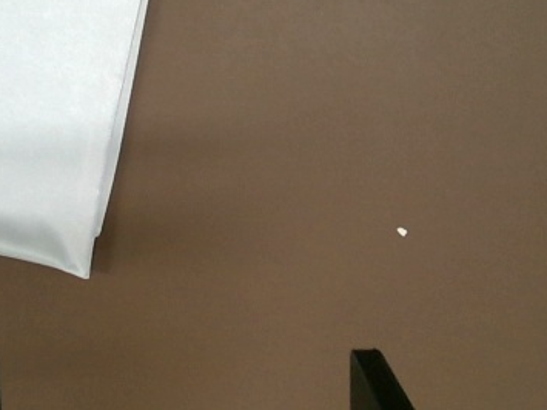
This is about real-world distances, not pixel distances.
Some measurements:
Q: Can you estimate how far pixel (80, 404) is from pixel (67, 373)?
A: 3.7 cm
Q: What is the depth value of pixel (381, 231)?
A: 61.7 cm
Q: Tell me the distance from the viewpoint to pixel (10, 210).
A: 57.2 cm
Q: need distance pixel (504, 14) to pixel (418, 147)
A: 15.1 cm
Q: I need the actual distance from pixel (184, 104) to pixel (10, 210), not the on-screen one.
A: 20.3 cm
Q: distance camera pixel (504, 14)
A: 57.9 cm
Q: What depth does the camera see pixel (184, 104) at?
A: 57.2 cm
